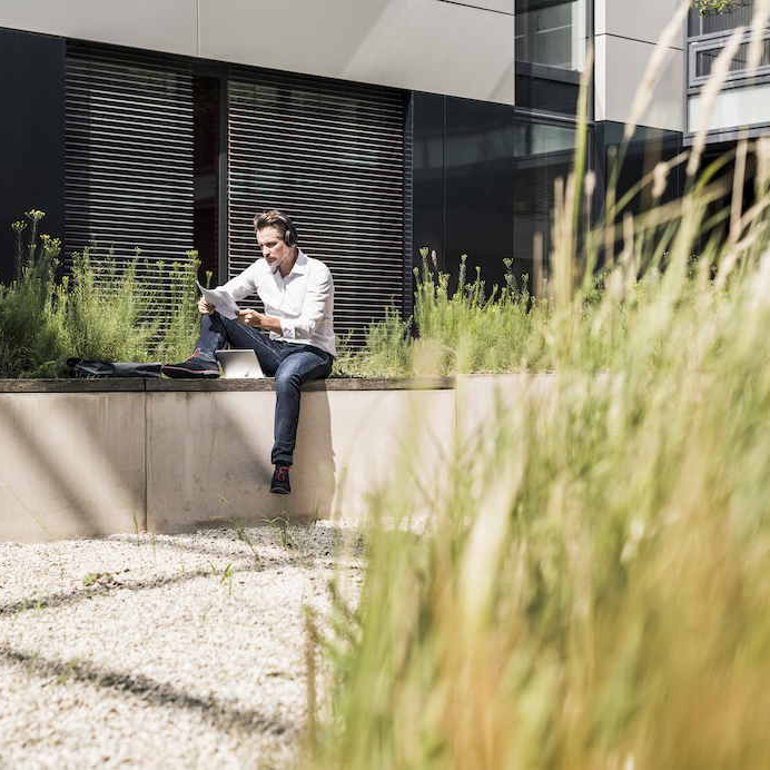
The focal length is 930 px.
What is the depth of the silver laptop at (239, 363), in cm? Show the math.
Opposite edges: (215, 352), (264, 377)
Real size ≈ 31.3 cm
Size in pixels = sqrt((264 - 215)^2 + (377 - 352)^2) = 55 px
Depth = focal length * real size / size in pixels = 930 * 31.3 / 55 = 529.3 cm
